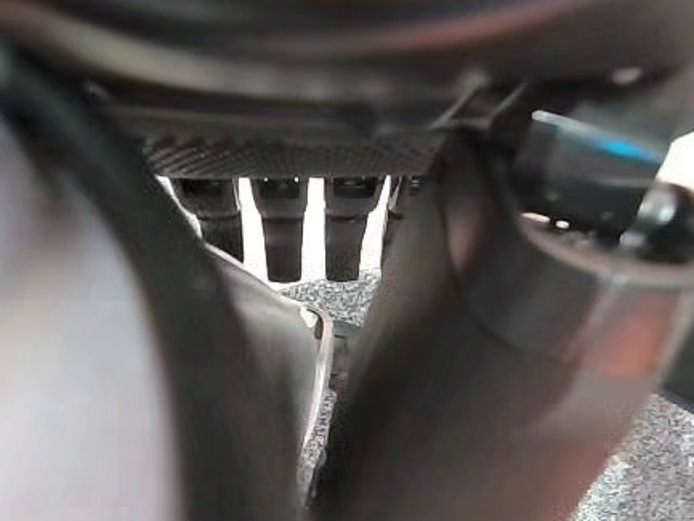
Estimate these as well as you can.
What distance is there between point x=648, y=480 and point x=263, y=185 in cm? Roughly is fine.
Estimated: 57 centimeters.
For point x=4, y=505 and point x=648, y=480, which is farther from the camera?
I'd go with point x=648, y=480.
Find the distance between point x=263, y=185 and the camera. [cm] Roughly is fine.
Looks like 12 centimeters.
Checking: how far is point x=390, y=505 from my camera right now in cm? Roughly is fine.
The depth is 7 centimeters.
